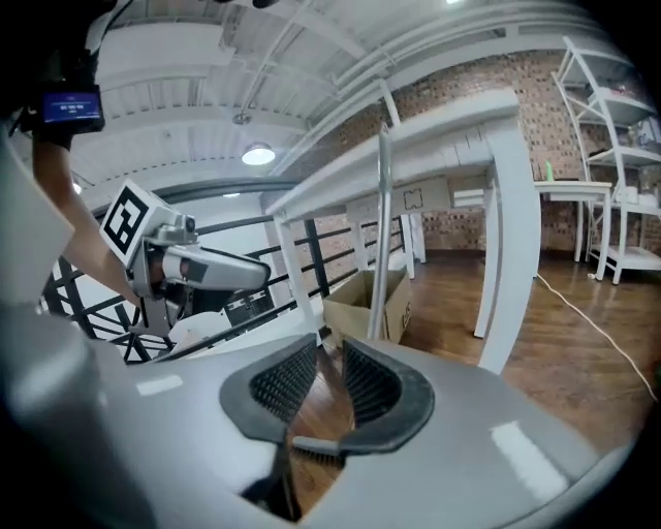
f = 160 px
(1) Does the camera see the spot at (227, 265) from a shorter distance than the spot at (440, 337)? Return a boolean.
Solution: True
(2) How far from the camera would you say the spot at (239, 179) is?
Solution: Around 0.543 meters.
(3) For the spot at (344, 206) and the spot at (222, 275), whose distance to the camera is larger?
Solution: The spot at (344, 206).
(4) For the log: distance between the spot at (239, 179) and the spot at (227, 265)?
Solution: Around 0.612 meters.
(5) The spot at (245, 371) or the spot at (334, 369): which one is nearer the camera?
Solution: The spot at (245, 371).
